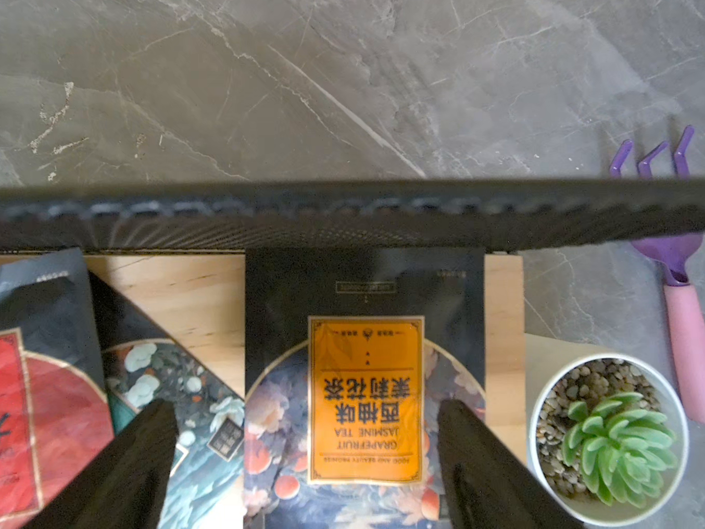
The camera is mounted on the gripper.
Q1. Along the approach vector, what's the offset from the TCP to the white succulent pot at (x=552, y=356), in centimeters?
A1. 9.7 centimeters

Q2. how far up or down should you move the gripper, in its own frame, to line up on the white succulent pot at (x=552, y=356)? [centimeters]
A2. Down: 8.0 centimeters

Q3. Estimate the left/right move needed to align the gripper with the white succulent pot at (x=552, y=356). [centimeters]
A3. Right: 15.3 centimeters

